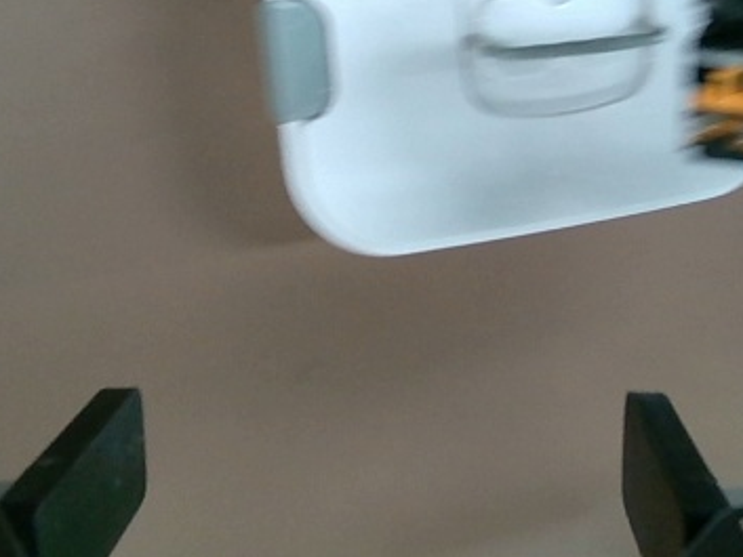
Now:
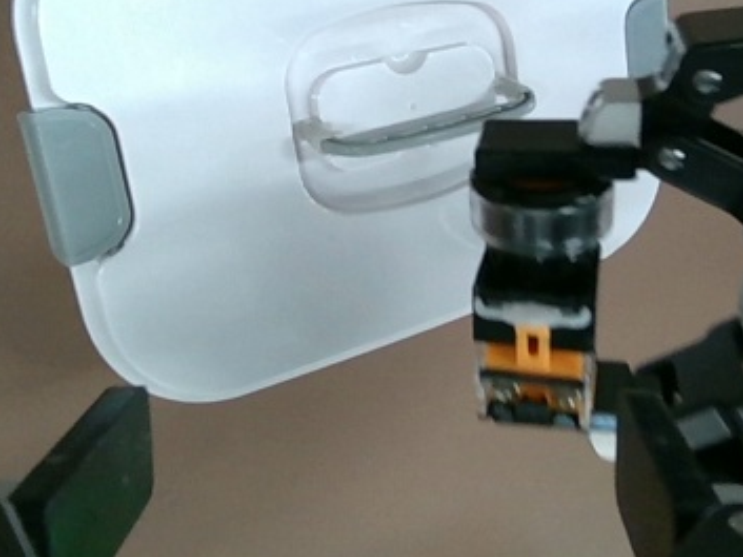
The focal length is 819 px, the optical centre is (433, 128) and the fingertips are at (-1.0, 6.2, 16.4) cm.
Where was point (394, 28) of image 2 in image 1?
out of view
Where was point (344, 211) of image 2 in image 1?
[501, 113]
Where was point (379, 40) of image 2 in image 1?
out of view
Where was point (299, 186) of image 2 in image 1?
[466, 86]
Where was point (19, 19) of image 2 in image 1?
out of view
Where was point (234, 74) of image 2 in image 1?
out of view
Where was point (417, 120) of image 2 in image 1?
[567, 43]
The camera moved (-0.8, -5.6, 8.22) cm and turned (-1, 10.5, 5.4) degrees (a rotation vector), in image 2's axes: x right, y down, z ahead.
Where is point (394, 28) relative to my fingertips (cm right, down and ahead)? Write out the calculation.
Match in image 1: out of view, so can't triangulate
Depth by eye ~ 39.1 cm
Right of the camera = (x - centre x) * depth / focal length = (394 - 433) * 39.1 / 819 = -1.9 cm
Down from the camera = (y - centre y) * depth / focal length = (28 - 128) * 39.1 / 819 = -4.8 cm
From the fingertips = (right, down, depth) - fingertips = (-1.9, -4.8, 39.1) - (-1.0, 6.2, 16.4) = (-0.9, -11.0, 22.7) cm
Would closing now pinch that exact spot? no
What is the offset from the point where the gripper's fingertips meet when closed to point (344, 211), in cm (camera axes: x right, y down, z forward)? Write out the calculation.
Match in image 1: (501, 113)
Lens distortion: small
Corrected for the turn = (501, 113) rotated by (1, -10.5, -5.4) degrees = (348, 99)
Disparity in y = 99 - 211 = -112 px
Pixels from centre = 99 - 128 = -29 px
Depth = (focal length * move down - pixels from centre * move ahead) / disparity = (819 * (-5.6) - (-29) * 8.22) / (-112) = (-4586.4 - (-238.38)) / (-112) = -4348.02 / (-112) = 38.8 cm
Right of the camera = (x - centre x) * depth / focal length = (344 - 433) * 38.8 / 819 = -4.2 cm
Down from the camera = (y - centre y) * depth / focal length = (211 - 128) * 38.8 / 819 = 3.9 cm
From the fingertips = (right, down, depth) - fingertips = (-4.2, 3.9, 38.8) - (-1.0, 6.2, 16.4) = (-3.2, -2.3, 22.4) cm
Would closing now pinch that exact spot? no
